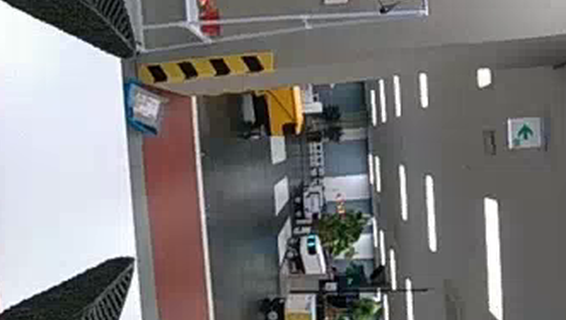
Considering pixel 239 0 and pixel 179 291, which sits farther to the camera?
pixel 179 291

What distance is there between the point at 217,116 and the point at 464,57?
2385 mm

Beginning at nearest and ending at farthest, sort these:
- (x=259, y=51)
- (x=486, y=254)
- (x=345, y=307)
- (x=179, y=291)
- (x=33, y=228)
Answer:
(x=33, y=228)
(x=259, y=51)
(x=179, y=291)
(x=486, y=254)
(x=345, y=307)

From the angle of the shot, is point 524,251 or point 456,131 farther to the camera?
point 456,131

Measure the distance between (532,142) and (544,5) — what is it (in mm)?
1237

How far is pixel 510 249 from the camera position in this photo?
3426 millimetres

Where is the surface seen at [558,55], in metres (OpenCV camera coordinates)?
(1.661, -0.633, 2.190)

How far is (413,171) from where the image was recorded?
296.57 inches

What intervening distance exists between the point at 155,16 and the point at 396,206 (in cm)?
852.6

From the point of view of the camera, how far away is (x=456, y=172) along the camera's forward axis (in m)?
4.857

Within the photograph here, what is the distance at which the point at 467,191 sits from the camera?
14.666 feet

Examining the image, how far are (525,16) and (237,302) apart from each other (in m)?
3.585

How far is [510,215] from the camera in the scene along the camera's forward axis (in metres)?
3.409

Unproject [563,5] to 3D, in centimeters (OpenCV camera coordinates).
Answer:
(138.2, -76.1, 178.6)

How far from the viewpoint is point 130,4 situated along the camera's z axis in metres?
1.954

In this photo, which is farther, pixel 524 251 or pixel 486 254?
pixel 486 254

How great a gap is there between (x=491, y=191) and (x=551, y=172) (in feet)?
3.624

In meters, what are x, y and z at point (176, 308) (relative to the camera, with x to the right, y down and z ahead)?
(-0.736, 1.032, 2.555)

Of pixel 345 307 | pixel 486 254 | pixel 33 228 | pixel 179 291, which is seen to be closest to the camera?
pixel 33 228

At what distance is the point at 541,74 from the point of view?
274.0cm

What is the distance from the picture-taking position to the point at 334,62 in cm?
201.4

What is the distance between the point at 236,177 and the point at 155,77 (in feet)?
7.505

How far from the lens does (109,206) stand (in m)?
0.473
